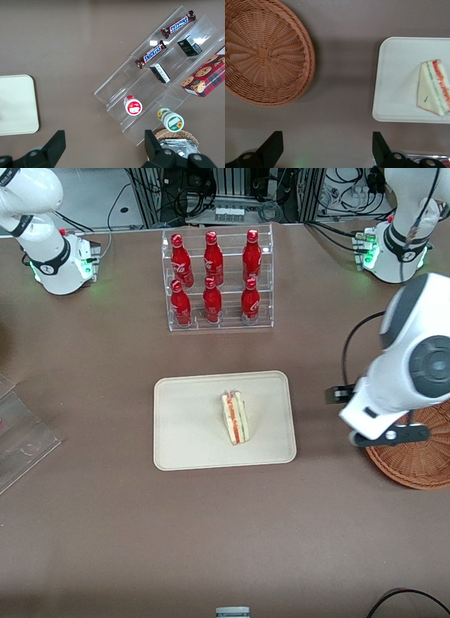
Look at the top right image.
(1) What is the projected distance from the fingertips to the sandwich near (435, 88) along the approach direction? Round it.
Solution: about 22cm
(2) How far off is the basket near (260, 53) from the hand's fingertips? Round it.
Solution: about 36cm
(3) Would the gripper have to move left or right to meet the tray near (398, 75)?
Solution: right
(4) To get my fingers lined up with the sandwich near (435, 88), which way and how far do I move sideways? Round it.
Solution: 25cm right
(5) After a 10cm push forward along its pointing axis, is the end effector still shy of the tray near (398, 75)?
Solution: yep
